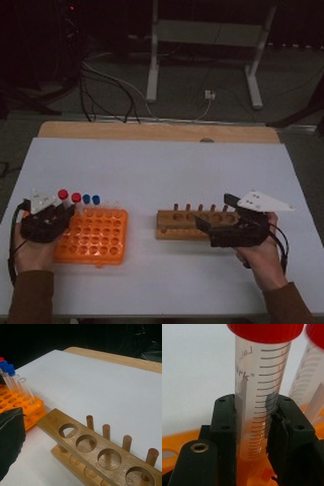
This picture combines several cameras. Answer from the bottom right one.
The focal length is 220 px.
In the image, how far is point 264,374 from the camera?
69 millimetres

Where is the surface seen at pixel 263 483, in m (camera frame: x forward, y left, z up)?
(0.092, -0.009, -0.033)

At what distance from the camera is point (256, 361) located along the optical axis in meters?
0.065

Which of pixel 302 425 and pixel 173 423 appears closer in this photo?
pixel 302 425

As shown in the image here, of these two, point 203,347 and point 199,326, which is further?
point 199,326

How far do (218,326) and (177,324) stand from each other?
4.7cm

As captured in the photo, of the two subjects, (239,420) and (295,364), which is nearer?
(239,420)

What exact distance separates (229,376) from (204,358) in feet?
0.111

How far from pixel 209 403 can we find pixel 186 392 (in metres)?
0.024

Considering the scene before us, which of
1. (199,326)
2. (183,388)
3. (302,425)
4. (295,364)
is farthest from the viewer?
(199,326)

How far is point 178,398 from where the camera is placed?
191mm

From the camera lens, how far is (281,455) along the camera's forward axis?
82 millimetres

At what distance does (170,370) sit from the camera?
0.210 m

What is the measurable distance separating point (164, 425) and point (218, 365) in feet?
0.268

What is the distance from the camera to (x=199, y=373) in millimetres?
211

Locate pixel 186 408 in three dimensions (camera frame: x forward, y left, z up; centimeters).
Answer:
(18.5, 4.8, -0.3)

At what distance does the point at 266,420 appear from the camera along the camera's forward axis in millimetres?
88

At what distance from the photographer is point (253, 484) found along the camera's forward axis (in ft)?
0.299

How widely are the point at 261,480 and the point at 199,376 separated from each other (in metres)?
0.139

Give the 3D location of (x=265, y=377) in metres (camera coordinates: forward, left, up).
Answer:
(0.070, -0.007, 0.009)

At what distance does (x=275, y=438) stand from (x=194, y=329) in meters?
0.204

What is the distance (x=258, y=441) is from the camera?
0.304ft

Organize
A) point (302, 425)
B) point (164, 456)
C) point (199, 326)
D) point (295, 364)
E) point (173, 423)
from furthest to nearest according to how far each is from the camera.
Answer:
point (199, 326)
point (295, 364)
point (173, 423)
point (164, 456)
point (302, 425)
